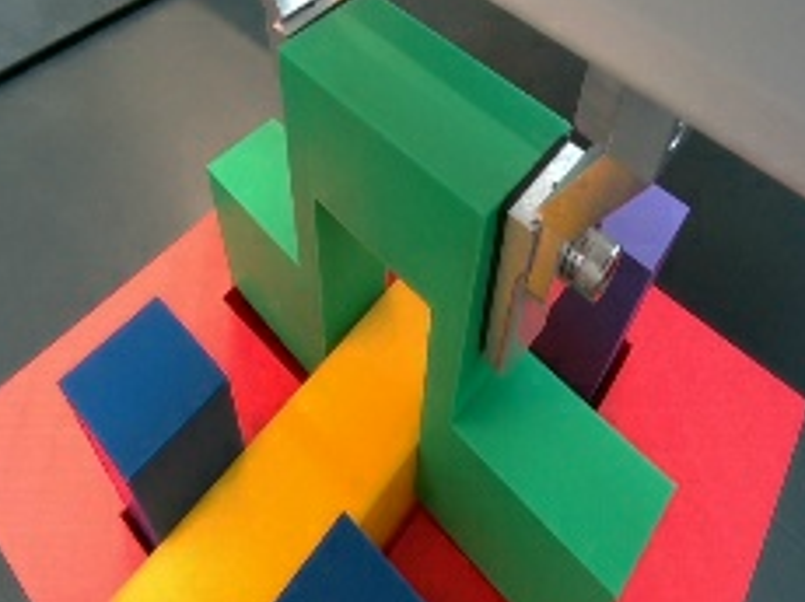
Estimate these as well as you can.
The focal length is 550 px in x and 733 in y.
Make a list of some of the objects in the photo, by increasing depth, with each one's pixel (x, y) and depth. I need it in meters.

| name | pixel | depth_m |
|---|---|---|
| blue block | [155, 404] | 0.134 |
| purple block | [582, 341] | 0.197 |

